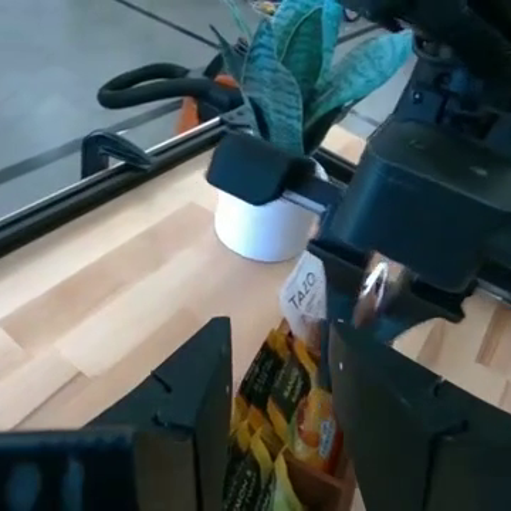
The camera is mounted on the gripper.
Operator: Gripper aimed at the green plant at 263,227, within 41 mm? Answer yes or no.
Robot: No
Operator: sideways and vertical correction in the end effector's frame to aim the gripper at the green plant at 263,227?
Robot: Right: 5 mm, then down: 58 mm
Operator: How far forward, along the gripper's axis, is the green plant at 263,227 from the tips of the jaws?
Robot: 299 mm
